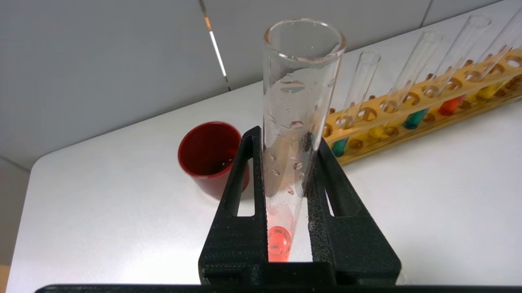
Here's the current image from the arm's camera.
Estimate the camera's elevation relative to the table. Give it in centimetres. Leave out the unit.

35.7

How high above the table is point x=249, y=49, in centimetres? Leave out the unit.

6.8

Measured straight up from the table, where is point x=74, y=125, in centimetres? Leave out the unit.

3.8

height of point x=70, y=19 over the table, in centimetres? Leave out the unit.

19.6

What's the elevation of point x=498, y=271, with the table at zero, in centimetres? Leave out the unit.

0.0

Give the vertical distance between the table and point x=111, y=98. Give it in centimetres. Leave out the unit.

6.5

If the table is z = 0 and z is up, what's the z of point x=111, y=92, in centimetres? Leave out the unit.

7.6

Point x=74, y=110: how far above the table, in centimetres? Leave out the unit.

6.6

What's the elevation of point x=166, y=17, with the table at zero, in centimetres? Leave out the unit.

16.1

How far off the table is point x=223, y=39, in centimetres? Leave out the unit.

10.1

